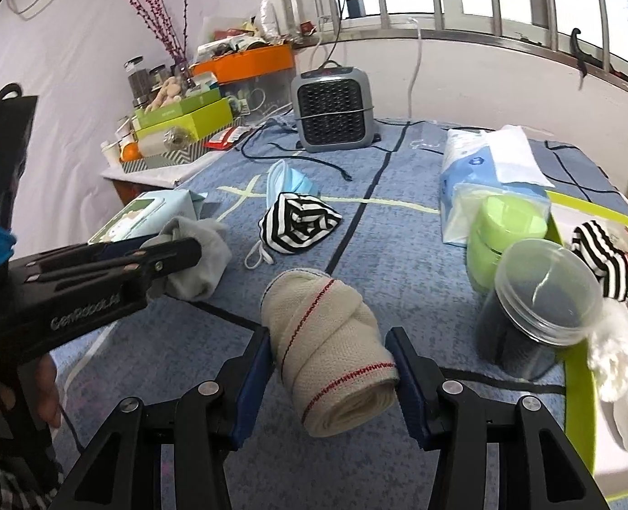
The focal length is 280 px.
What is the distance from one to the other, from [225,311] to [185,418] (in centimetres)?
14.4

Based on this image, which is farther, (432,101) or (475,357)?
(432,101)

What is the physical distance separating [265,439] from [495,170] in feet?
0.771

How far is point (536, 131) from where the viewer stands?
1.448 feet

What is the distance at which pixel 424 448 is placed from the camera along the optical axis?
0.198 ft

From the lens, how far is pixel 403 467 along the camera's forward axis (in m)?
0.103

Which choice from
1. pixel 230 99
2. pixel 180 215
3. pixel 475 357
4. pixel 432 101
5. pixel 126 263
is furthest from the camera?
pixel 230 99

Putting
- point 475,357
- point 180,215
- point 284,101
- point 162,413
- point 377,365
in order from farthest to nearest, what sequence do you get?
point 284,101
point 180,215
point 475,357
point 377,365
point 162,413

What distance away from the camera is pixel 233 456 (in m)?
0.119

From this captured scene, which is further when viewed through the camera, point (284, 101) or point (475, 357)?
point (284, 101)

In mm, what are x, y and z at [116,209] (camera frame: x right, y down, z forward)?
(-819, -195, 937)

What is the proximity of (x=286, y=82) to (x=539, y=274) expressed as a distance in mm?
828

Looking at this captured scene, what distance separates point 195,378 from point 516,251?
210 millimetres

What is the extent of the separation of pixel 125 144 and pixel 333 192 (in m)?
0.785

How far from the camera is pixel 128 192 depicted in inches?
36.75

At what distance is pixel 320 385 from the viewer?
87 mm

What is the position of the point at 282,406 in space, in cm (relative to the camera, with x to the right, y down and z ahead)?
(-1.9, 8.5, 14.0)

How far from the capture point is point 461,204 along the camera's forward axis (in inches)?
7.41

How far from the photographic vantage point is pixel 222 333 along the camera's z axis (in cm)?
18.6

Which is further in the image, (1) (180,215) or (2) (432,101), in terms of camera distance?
(2) (432,101)

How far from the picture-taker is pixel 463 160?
0.200 metres

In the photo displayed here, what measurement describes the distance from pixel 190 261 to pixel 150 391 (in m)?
0.099

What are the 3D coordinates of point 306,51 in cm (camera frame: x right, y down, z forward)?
(-2.9, -58.5, 64.7)
